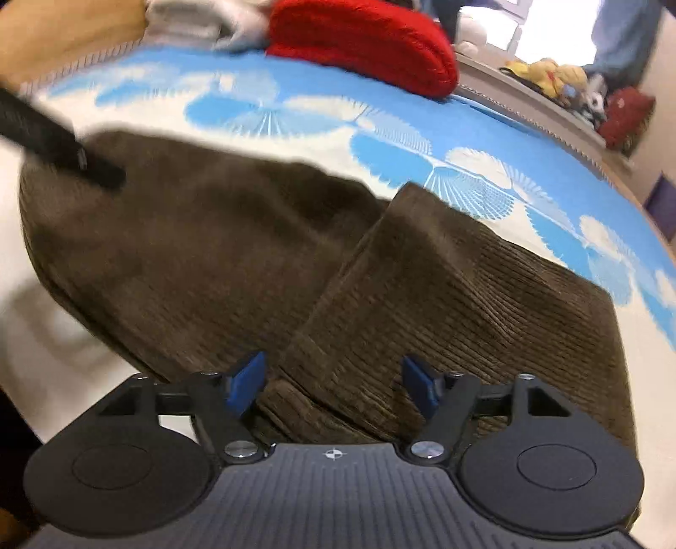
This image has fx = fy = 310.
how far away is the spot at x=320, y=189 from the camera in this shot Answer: About 28.2 centimetres.
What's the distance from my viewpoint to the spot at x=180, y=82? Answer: About 52.2 centimetres.
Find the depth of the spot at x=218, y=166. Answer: About 28.3 centimetres.
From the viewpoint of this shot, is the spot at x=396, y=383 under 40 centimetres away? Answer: Yes.
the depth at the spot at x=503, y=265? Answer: About 24.1 centimetres.
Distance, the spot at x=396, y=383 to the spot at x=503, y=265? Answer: About 14.4 centimetres.
